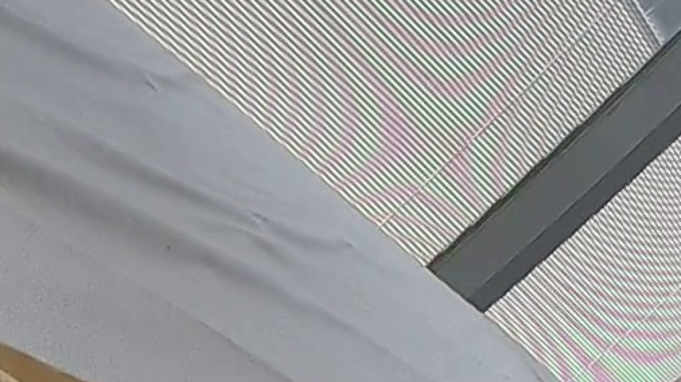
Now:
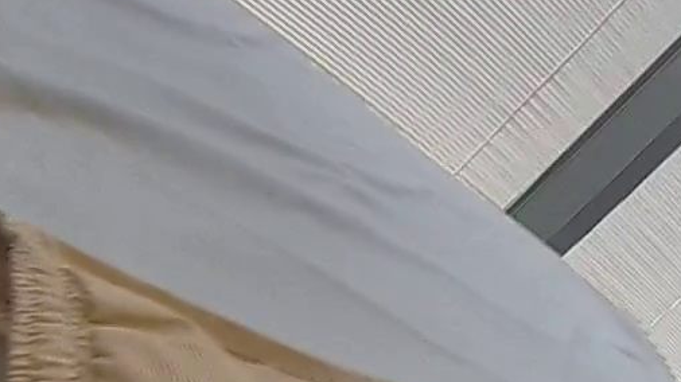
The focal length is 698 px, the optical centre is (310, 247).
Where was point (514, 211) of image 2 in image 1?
[435, 266]
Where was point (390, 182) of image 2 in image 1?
[306, 234]
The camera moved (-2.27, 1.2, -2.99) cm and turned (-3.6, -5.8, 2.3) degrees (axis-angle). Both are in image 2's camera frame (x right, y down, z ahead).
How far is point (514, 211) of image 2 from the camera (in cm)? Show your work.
Same point in image 1: (435, 266)
Lens distortion: small
Corrected for the turn = (435, 266) rotated by (3.6, 5.8, -2.3) degrees = (509, 215)
Disparity in x = 509 - 514 = -5 px, too small to triangulate
Depth by eye: about 154.6 cm
